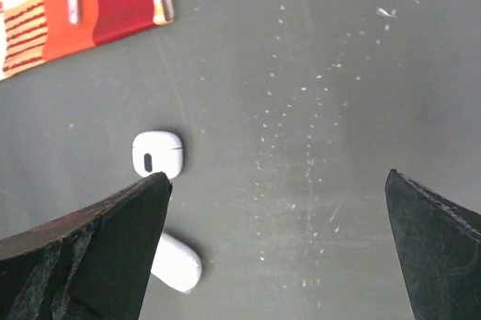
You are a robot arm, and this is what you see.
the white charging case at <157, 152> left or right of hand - left
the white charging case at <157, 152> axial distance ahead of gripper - 11.7 centimeters
